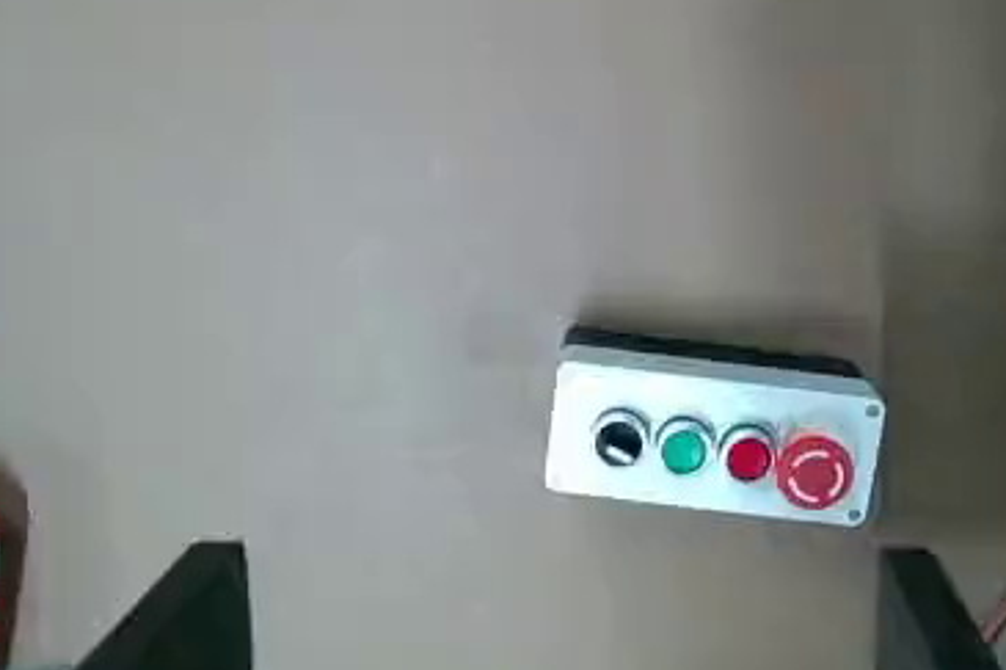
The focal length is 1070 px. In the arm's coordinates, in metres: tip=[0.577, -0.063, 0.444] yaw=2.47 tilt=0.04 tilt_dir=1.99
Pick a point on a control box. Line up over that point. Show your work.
Control box: pixel (687, 423)
Going straight down, the gripper lands at: (600, 193)
Error right in the picture ≈ 0.044 m
Error up in the picture ≈ -0.110 m
Picture right, in the arm's axes = (cos(yaw), sin(yaw)) = (cos(2.47), sin(2.47)) = (-0.783, 0.622)
Picture up, in the arm's axes = (-sin(yaw), cos(yaw)) = (-0.622, -0.783)
Move = error right * picture right + error up * picture up = 0.044 * (-0.783, 0.622) + (-0.110) * (-0.622, -0.783) = (0.034, 0.113) m
Target = tip + move = (0.577, -0.063) + (0.034, 0.113) = (0.611, 0.050) m
Length of the move = sqrt(0.034^2 + 0.113^2) = 0.118 m
Lined up already (within 0.02 m)? 0.118 >= 0.02, so no
